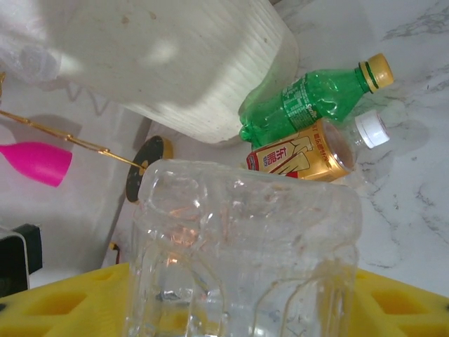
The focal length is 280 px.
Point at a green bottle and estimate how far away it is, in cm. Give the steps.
Location: (309, 102)
Opposite edges: (242, 123), (392, 74)
Span in pixels = √((392 - 242)² + (123 - 74)²) = 158 px
Physical span ≈ 15.5 cm
Distance from the camera = focal length · physical span / span in pixels = 280 · 15.5 / 158 = 27.5 cm
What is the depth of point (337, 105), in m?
0.26
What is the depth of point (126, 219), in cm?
60.9
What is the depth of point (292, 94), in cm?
27.9
